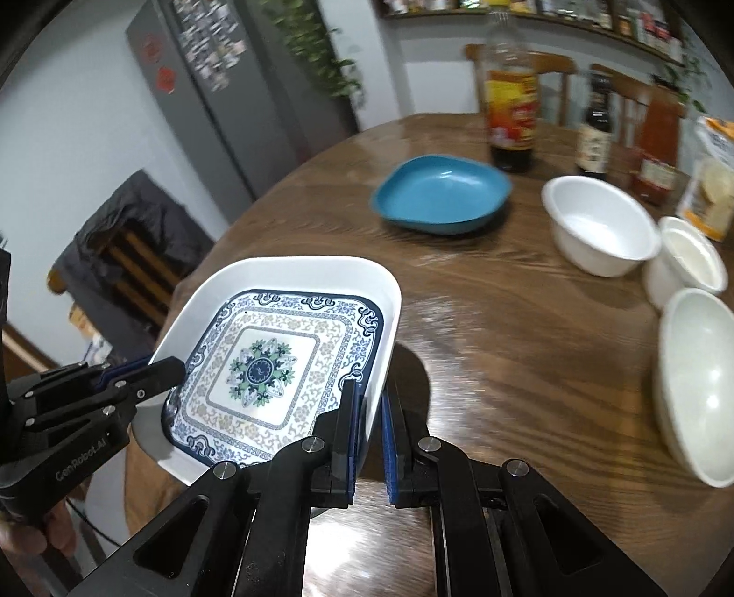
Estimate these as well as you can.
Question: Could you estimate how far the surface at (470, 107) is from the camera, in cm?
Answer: 108.2 cm

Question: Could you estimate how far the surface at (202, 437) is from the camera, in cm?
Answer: 13.3 cm

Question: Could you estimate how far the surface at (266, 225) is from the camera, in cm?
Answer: 36.4 cm

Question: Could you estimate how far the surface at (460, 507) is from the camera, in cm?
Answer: 5.1 cm

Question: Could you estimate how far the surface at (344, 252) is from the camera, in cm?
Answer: 28.6 cm

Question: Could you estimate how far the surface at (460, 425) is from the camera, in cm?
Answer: 16.0 cm

